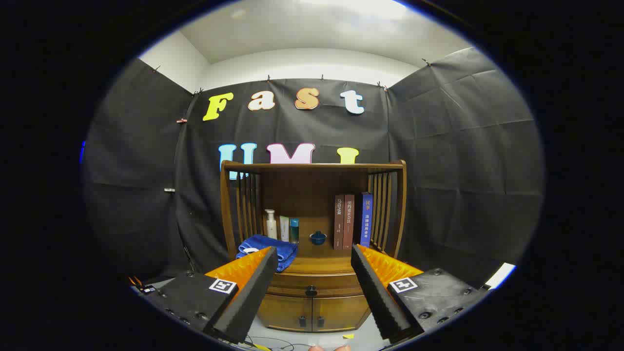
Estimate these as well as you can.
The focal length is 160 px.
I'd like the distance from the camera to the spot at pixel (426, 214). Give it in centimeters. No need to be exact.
79
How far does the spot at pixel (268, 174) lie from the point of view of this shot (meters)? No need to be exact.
0.75
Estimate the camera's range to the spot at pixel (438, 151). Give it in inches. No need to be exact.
29
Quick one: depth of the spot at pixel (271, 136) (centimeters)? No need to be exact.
111
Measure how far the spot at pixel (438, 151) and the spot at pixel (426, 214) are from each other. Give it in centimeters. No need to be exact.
45
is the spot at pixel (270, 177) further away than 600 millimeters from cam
Yes.
